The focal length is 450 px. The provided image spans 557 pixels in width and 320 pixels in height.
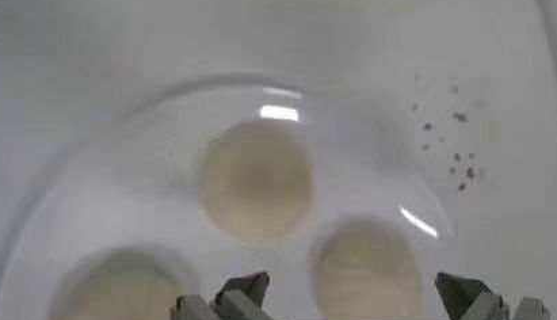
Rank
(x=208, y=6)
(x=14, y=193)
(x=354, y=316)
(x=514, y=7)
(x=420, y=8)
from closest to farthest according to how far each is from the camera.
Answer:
(x=14, y=193)
(x=354, y=316)
(x=208, y=6)
(x=420, y=8)
(x=514, y=7)

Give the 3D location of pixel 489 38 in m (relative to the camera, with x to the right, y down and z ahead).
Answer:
(0.228, -0.131, 0.466)

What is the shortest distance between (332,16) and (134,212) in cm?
24.6

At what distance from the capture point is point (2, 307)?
0.269 meters

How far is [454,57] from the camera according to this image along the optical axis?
1.456ft

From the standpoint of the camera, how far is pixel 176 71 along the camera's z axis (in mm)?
363

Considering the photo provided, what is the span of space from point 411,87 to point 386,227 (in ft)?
0.465

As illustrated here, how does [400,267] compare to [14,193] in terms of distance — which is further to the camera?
[400,267]

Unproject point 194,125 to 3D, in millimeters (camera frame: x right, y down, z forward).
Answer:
(-59, -24, 332)

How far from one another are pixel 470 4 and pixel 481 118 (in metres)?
0.133

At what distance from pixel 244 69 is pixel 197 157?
0.091m

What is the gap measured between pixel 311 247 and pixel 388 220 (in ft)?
0.231

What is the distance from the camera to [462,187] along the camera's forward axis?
1.316 ft

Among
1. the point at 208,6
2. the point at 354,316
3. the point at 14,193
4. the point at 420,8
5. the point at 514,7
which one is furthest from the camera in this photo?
the point at 514,7

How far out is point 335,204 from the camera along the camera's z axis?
355 mm

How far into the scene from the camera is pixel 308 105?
1.161 ft

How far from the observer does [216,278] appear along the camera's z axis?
0.318m

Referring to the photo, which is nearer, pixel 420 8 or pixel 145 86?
pixel 145 86

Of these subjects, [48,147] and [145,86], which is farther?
[145,86]

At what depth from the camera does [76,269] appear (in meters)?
0.291

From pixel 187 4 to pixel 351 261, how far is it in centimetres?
24.6

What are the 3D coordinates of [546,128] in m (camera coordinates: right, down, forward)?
(0.287, -0.035, 0.450)

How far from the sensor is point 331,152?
1.179 ft
